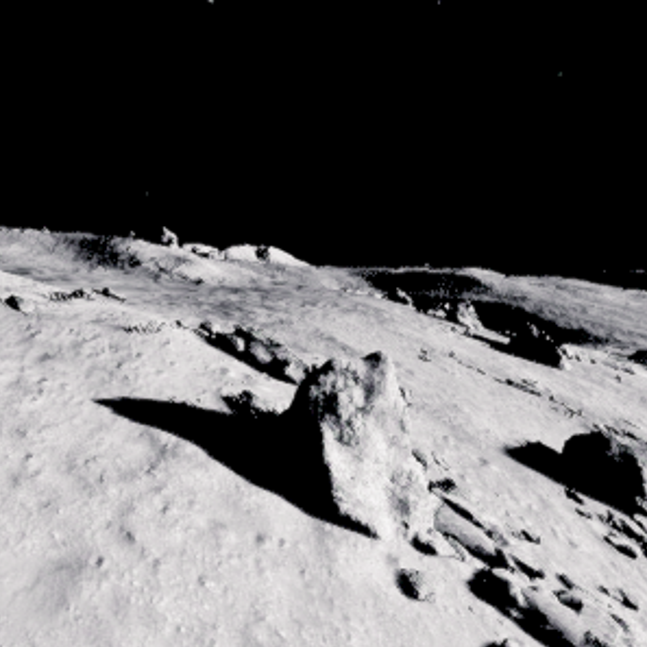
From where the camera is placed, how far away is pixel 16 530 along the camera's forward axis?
9.94m

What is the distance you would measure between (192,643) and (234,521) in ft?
10.3

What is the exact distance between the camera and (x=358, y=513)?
14076mm

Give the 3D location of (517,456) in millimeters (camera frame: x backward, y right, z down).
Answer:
(-25901, 6511, 4329)

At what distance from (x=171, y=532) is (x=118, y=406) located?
164 inches

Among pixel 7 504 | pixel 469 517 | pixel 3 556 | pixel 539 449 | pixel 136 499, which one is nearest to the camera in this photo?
pixel 3 556

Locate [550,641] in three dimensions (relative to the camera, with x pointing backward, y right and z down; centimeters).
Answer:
(-1355, 379, 531)

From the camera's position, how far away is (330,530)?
13.6 metres

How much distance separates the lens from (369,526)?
46.0 feet

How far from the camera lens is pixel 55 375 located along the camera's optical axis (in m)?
14.9

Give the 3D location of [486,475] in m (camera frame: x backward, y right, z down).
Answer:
(-21.68, 4.57, 4.19)

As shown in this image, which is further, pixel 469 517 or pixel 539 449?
pixel 539 449

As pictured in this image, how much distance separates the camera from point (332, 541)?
13.3 m

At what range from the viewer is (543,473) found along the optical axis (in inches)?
990

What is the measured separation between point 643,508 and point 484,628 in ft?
46.4

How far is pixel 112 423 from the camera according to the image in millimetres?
13819

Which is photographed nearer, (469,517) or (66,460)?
(66,460)

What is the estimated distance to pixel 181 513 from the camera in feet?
39.0

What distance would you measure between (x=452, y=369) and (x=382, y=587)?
91.2 ft

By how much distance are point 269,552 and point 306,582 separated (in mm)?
754

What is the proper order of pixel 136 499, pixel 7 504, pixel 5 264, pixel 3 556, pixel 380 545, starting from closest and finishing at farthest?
pixel 3 556
pixel 7 504
pixel 136 499
pixel 380 545
pixel 5 264

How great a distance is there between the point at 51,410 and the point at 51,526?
3673mm

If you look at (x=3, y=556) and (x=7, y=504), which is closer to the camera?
(x=3, y=556)
